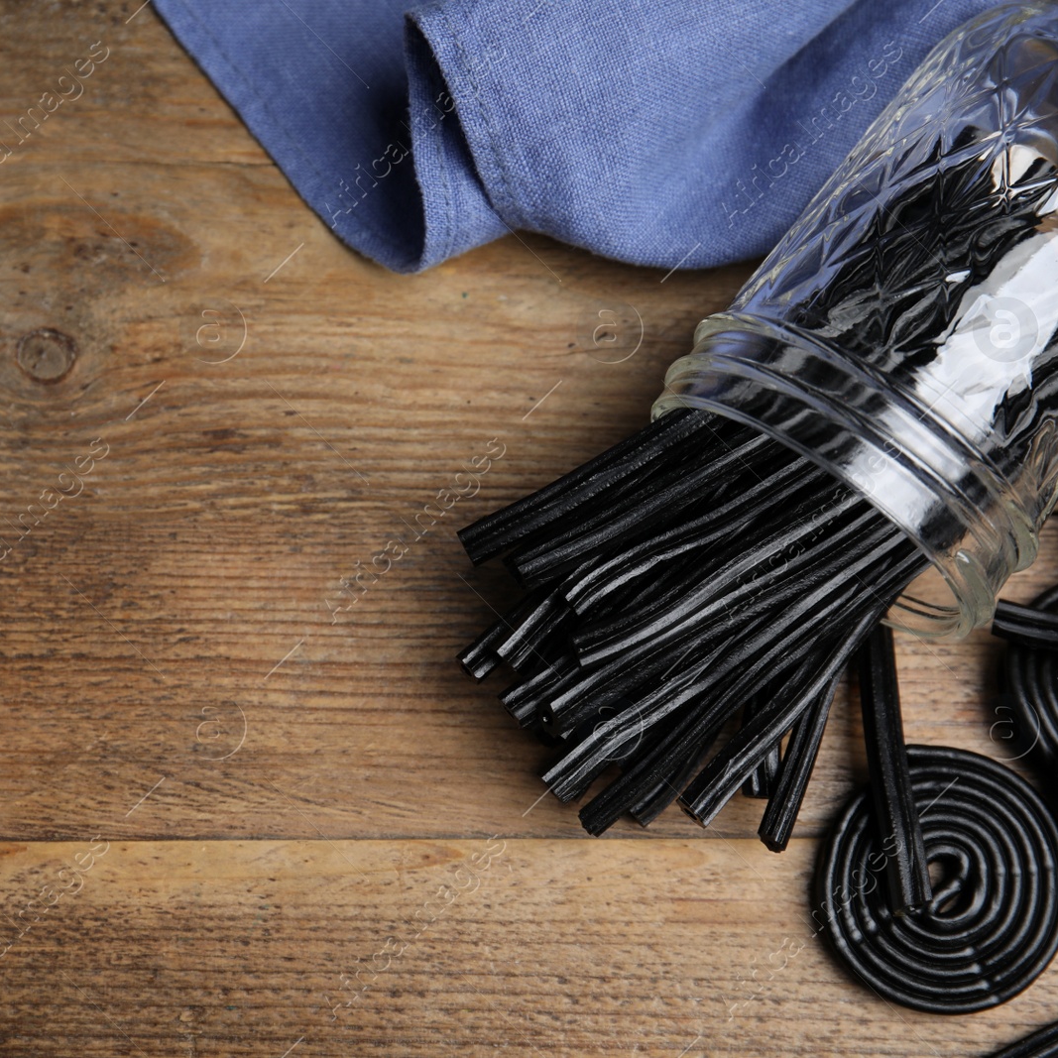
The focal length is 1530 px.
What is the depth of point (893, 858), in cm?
33.9
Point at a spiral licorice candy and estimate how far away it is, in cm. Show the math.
Location: (969, 891)
Edge pixels: (874, 991), (1032, 790)
Apparent span = √((1032 − 874)² + (991 − 790)²) = 256 px
Physical span ≈ 5.8 cm
Distance = focal length × physical span ÷ apparent span = 1530 × 5.8 ÷ 256 = 34.7 cm
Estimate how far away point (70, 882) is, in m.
0.349
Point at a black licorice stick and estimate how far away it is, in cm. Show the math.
Location: (892, 774)
Edge pixels: (874, 632), (908, 911)
Apparent span = √((908 − 874)² + (911 − 632)²) = 281 px
Physical span ≈ 6.3 cm
Distance = focal length × physical span ÷ apparent span = 1530 × 6.3 ÷ 281 = 34.3 cm
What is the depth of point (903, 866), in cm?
33.8
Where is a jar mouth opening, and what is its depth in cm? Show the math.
Location: (808, 408)
Edge pixels: (701, 325), (1002, 582)
Apparent span = √((1002 − 701)² + (582 − 325)²) = 396 px
Physical span ≈ 8.4 cm
Distance = focal length × physical span ÷ apparent span = 1530 × 8.4 ÷ 396 = 32.5 cm
